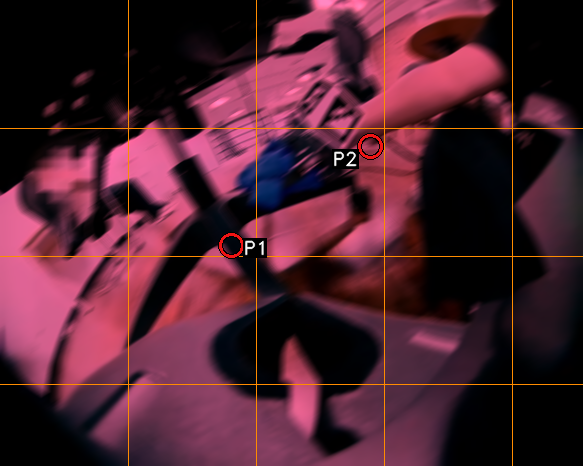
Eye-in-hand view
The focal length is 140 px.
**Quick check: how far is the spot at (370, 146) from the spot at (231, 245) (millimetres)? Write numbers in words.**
one thousand one hundred seventy-seven millimetres

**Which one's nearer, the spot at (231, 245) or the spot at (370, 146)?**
the spot at (231, 245)

